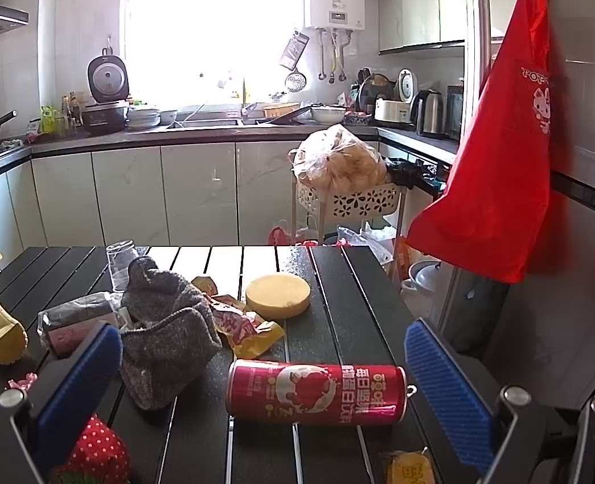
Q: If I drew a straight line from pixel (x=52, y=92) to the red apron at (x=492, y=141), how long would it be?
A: Estimated: 96.1 in.
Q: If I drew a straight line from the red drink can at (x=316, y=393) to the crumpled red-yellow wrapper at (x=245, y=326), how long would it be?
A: Estimated: 5.9 in.
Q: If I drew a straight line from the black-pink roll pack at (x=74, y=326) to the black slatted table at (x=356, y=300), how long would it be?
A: Estimated: 15.0 in.
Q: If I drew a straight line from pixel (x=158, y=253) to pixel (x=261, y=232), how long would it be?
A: Estimated: 53.5 in.
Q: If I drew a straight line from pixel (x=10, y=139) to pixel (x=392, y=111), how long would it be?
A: Estimated: 92.7 in.
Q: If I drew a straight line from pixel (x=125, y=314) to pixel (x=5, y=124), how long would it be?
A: Estimated: 88.6 in.
